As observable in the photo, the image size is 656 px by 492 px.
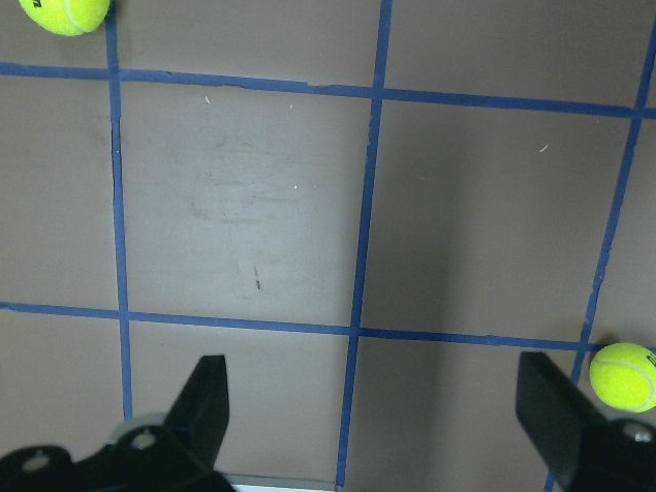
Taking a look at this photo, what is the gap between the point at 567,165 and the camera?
17.69 inches

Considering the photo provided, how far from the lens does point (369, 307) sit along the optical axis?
0.494 meters

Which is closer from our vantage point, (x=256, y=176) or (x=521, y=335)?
(x=256, y=176)

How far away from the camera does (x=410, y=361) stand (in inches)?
20.08

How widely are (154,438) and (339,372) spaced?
429mm

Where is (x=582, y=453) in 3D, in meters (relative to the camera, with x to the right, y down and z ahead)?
(0.055, 0.045, 0.104)

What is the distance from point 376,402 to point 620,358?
24.6 cm

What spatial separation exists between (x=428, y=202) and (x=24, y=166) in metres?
0.385

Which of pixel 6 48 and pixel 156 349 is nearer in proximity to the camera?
pixel 6 48

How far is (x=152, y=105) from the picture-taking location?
1.456 ft

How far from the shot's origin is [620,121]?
1.433 feet

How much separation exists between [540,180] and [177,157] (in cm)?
34.3

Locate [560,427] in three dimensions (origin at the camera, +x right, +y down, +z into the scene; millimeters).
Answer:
(56, 43, 115)

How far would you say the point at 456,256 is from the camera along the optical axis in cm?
47.7

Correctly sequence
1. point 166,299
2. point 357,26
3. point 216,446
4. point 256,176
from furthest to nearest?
point 166,299, point 256,176, point 357,26, point 216,446

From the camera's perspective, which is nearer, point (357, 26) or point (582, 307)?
point (357, 26)

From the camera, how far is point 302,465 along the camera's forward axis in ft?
1.803

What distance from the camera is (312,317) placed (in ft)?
1.636

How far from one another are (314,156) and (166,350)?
0.257m

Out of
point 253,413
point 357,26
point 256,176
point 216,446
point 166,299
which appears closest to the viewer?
point 216,446

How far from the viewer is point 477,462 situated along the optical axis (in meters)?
0.544

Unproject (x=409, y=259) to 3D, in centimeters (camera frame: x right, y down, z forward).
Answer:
(8.1, 1.4, 47.9)

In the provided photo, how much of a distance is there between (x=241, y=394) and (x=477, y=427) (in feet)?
0.861
